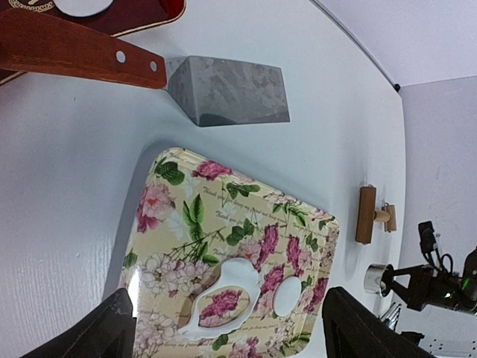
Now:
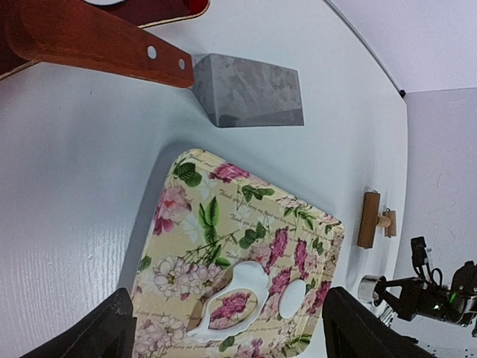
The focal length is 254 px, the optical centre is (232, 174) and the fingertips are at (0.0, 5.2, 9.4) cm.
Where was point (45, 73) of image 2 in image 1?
[38, 81]
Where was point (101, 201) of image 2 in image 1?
[87, 201]
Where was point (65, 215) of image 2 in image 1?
[54, 214]
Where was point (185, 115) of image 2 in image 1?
[165, 116]
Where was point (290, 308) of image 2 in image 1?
[285, 306]
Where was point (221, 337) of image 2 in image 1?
[214, 335]
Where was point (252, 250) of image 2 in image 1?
[240, 247]
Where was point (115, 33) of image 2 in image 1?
[84, 41]
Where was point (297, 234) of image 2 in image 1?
[288, 230]
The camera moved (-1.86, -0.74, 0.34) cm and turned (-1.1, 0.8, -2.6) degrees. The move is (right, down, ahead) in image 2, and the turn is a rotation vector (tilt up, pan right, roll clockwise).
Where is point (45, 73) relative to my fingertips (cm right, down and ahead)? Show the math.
Same point in image 1: (38, 81)
Lens distortion: too large to triangulate
Depth by eye ≈ 13.1 cm
Right of the camera ≈ -12.7 cm
Down from the camera ≈ -6.9 cm
From the fingertips = (right, down, depth) - fingertips = (-12.7, -6.9, 13.1) - (0.0, 5.2, 9.4) = (-12.7, -12.1, 3.7) cm
Between the fingers? no
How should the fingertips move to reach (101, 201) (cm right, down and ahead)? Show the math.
Same point in image 1: (87, 201)
Lens distortion: too large to triangulate
Depth by eye ≈ 16.2 cm
Right of the camera ≈ -9.2 cm
Down from the camera ≈ 1.9 cm
From the fingertips = (right, down, depth) - fingertips = (-9.2, 1.9, 16.2) - (0.0, 5.2, 9.4) = (-9.2, -3.3, 6.8) cm
Between the fingers? no
